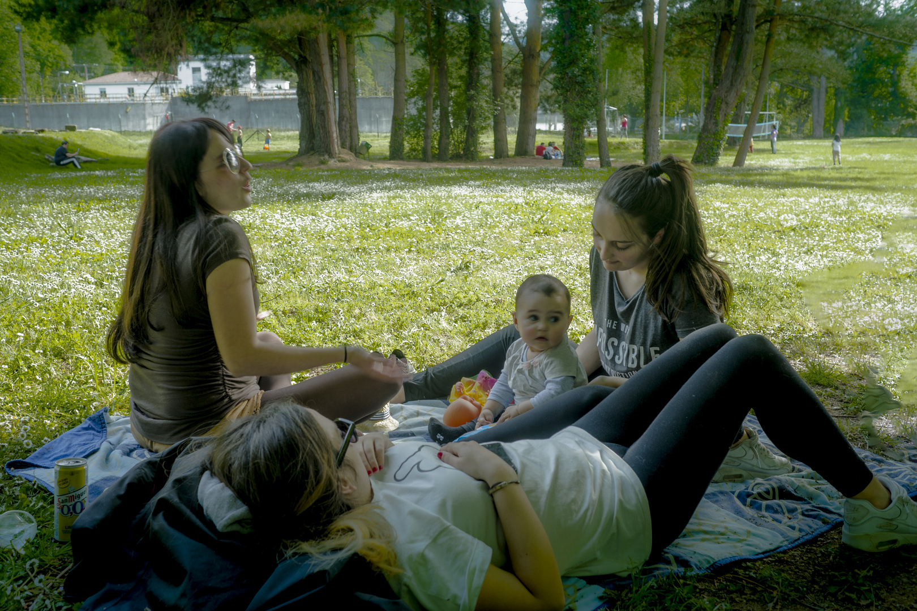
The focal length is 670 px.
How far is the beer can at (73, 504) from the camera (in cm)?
263.7
